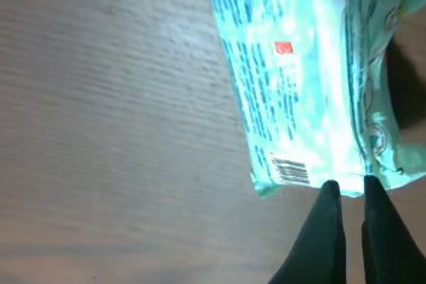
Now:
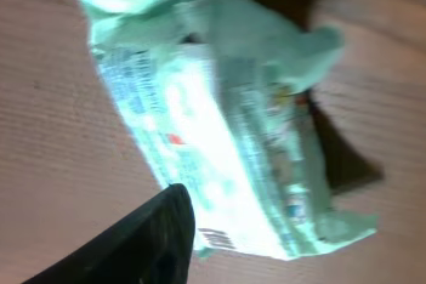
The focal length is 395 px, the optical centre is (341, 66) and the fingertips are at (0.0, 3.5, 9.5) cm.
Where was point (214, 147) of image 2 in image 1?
[323, 59]
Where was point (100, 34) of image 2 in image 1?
out of view
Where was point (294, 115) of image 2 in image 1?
[392, 37]
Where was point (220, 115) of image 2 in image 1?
[339, 23]
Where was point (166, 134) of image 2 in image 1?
[274, 42]
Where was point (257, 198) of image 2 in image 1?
[351, 122]
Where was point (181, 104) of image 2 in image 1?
[299, 9]
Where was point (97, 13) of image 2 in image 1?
out of view
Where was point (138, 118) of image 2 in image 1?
[240, 30]
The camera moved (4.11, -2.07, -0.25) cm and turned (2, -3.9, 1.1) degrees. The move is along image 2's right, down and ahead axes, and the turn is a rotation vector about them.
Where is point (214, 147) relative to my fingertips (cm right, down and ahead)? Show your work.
Match in image 1: (323, 59)
Lens distortion: small
With the camera's turn undone = (323, 59) rotated by (-2, 3.9, -1.1) degrees = (350, 73)
Parallax in x = 350 - 214 = 136 px
Pixels from centre = 350 - 341 = 9 px
Depth = (focal length * move right - pixels from centre * move ahead) / parallax = (395 * 4.11 - 9 * (-0.25)) / 136 = (1623.45 - (-2.25)) / 136 = 1625.7 / 136 = 12.0 cm
Right of the camera = (x - centre x) * depth / focal length = (214 - 341) * 12.0 / 395 = -3.9 cm
Down from the camera = (y - centre y) * depth / focal length = (147 - 66) * 12.0 / 395 = 2.5 cm
Offset = (right, down, depth) - fingertips = (-3.9, 2.5, 12.0) - (0.0, 3.5, 9.5) = (-3.9, -1.0, 2.5) cm
If I closed now, would that point be between the fingertips? no
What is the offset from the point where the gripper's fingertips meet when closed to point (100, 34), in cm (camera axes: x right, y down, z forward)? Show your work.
Match in image 1: out of view, so can't triangulate
Depth: about 11.6 cm
Right of the camera = (x - centre x) * depth / focal length = (100 - 341) * 11.6 / 395 = -7.1 cm
Down from the camera = (y - centre y) * depth / focal length = (34 - 66) * 11.6 / 395 = -0.9 cm
Offset = (right, down, depth) - fingertips = (-7.1, -0.9, 11.6) - (0.0, 3.5, 9.5) = (-7.1, -4.4, 2.1) cm
If I closed now, would that point be between the fingertips? no
